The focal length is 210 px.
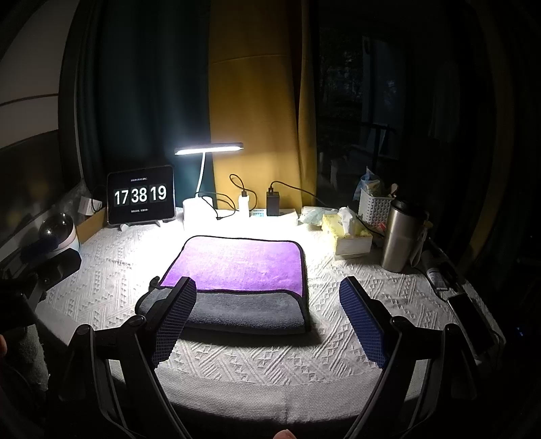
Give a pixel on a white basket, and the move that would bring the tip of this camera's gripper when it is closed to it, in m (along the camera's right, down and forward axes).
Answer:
(375, 204), offset (0.317, -0.084, 0.428)

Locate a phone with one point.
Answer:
(470,319)

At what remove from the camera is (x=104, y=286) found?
0.351 m

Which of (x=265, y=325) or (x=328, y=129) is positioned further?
(x=328, y=129)

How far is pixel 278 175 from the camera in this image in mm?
623

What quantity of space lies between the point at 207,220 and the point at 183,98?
0.401 metres

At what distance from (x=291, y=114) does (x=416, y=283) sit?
533 mm

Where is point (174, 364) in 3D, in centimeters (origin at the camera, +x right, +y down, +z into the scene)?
(-14.0, 21.6, 23.7)

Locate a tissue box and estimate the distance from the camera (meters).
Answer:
(352,236), 0.442 meters

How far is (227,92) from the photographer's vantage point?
0.505 meters

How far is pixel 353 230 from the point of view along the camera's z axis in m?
0.448

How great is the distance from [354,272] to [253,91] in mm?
531

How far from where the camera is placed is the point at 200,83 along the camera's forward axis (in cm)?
52.6

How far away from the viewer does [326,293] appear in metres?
0.386

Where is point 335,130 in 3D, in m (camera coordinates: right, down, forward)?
(0.221, -0.295, 0.608)

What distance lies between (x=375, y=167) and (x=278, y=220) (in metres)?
0.388

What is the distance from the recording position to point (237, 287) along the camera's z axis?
1.303 feet

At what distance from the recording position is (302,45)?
398mm

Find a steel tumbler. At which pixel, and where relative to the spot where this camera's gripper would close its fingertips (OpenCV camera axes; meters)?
(401, 236), offset (0.287, -0.002, 0.256)

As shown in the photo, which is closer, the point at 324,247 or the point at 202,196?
the point at 324,247

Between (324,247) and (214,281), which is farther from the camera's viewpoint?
(324,247)
